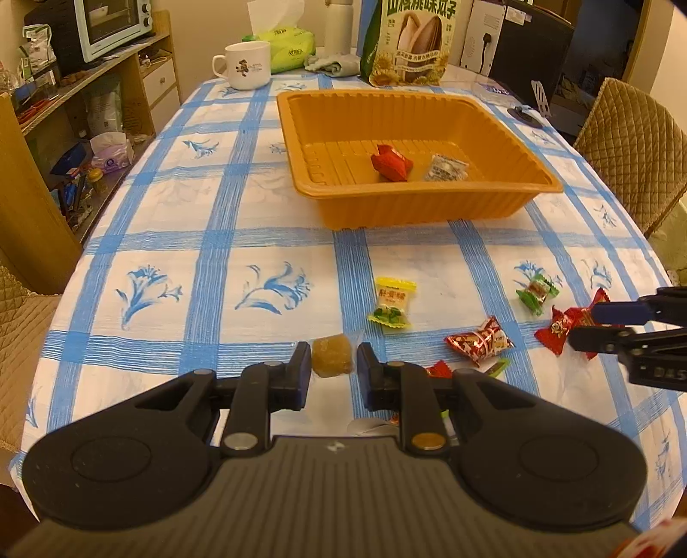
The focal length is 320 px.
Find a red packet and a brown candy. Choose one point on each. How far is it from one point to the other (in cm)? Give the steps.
Red packet: at (391, 163), depth ≈ 31.6 cm
Brown candy: at (331, 357), depth ≈ 13.7 cm
Difference in the image plane ≈ 16.1 cm
Depth difference = 31.6 − 13.7 = 17.9 cm
Distance = √(difference in the image plane² + depth difference²) = √(16.1² + 17.9²) = 24.1 cm
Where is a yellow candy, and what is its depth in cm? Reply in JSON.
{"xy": [391, 305], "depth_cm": 22.9}
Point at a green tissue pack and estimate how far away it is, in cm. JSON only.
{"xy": [285, 50], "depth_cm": 54.1}
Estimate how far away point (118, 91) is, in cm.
80.5
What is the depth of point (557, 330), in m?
0.218
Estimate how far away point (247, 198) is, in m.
0.310
